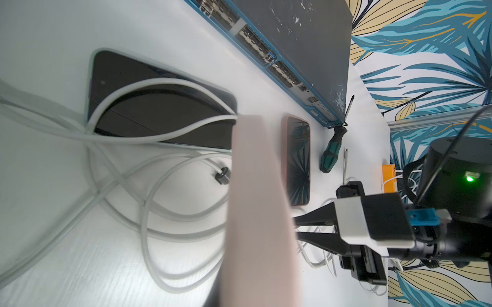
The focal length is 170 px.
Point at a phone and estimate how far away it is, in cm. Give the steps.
Location: (296, 142)
Opposite edges: (295, 205), (296, 117)
Span in pixels = sqrt((296 - 295)^2 + (205 - 117)^2) = 88 px
Actual span: about 14.8 cm
Distance from the camera = focal length * actual span / span in pixels = 170 * 14.8 / 88 = 28.6 cm
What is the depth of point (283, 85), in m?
0.302
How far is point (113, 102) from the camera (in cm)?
14.8
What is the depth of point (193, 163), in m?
0.196
